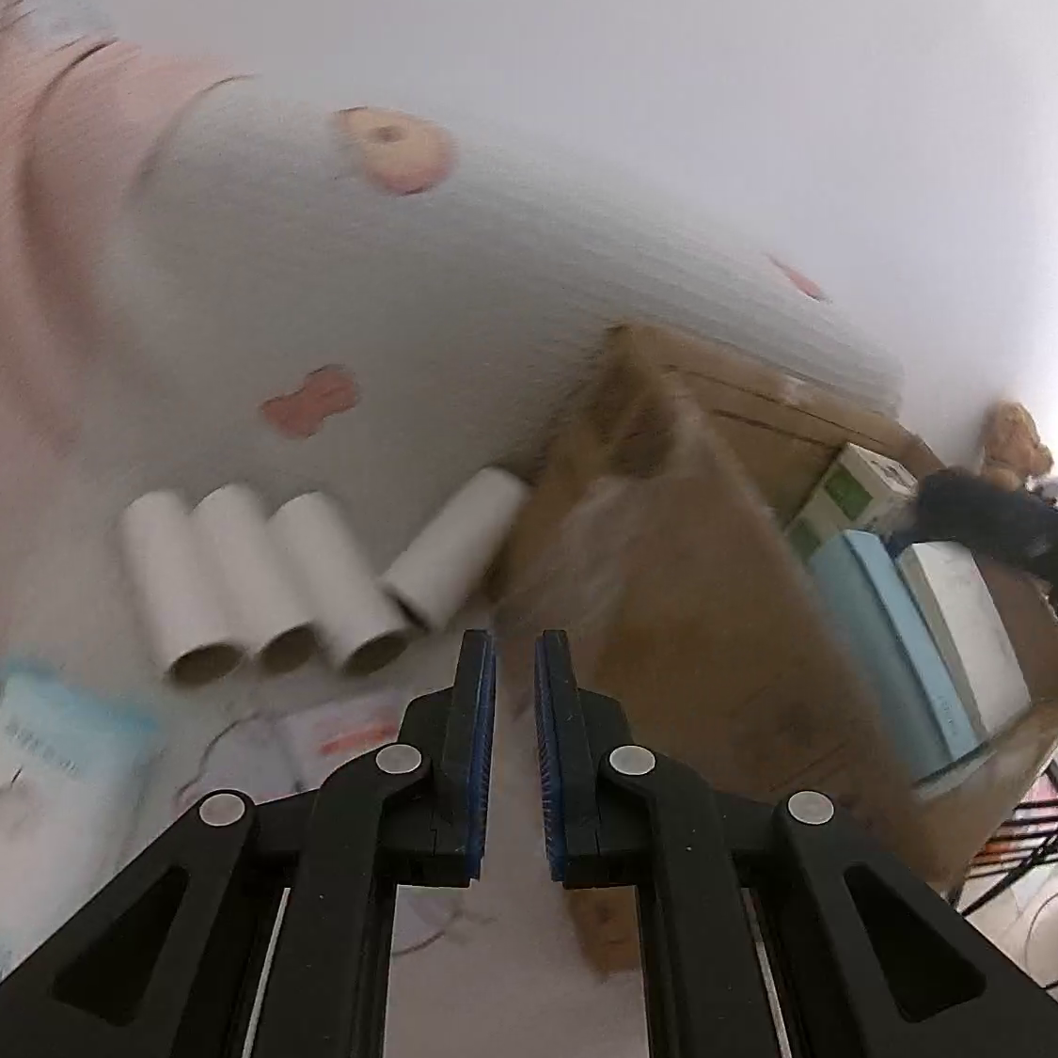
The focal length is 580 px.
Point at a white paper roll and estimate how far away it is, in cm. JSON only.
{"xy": [437, 572], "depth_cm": 31.6}
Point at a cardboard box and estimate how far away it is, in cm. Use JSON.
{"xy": [646, 546], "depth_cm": 21.7}
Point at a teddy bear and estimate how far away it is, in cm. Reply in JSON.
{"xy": [1017, 453], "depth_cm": 61.1}
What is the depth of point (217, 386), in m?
0.296
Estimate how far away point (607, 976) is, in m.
0.209
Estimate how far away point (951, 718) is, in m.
0.246
